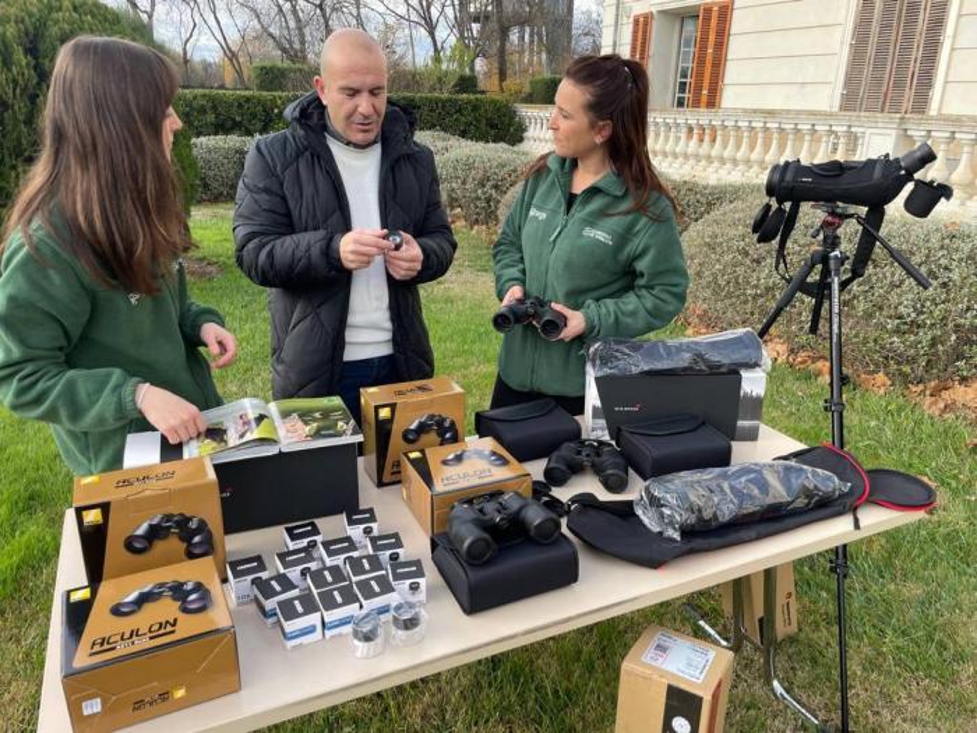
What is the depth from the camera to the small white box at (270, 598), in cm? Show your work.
Edge pixels: (289, 576), (259, 611)
Real size parallel to the image plane ≈ 9.1 cm
Size in pixels = √((289 - 259)² + (611 - 576)²) = 46 px
Focal length ≈ 690 px
Distance = focal length × real size / size in pixels = 690 × 9.1 / 46 = 136.5 cm
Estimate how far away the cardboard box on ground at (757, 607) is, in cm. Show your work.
Edge pixels: (758, 571), (758, 643)
Real size parallel to the image plane ≈ 25.4 cm
Size in pixels = 643 - 571 = 72 px
Distance = focal length × real size / size in pixels = 690 × 25.4 / 72 = 243.4 cm
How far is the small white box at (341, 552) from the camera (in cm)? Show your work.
Edge pixels: (319, 554), (358, 546)
Real size parallel to the image plane ≈ 8.6 cm
Size in pixels = √((358 - 319)² + (554 - 546)²) = 40 px
Distance = focal length × real size / size in pixels = 690 × 8.6 / 40 = 148.3 cm
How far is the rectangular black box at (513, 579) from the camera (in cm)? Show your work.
Edge pixels: (431, 560), (579, 560)
Real size parallel to the image plane ≈ 30.5 cm
Size in pixels = 579 - 431 = 148 px
Distance = focal length × real size / size in pixels = 690 × 30.5 / 148 = 142.2 cm
